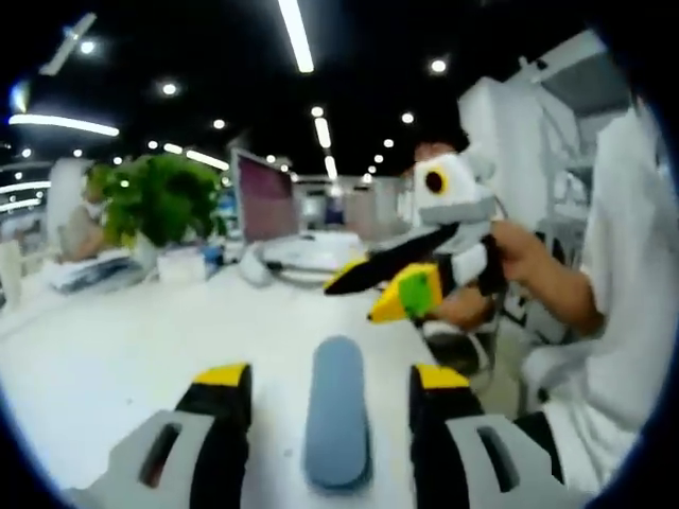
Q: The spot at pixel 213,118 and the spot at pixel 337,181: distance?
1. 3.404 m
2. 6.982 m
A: 1
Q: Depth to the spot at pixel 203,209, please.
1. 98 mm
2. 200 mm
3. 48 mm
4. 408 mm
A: 4
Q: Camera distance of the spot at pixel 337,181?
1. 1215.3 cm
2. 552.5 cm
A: 2
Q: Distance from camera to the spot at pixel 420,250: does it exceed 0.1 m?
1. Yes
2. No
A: 1
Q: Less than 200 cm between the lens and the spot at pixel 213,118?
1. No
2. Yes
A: 1
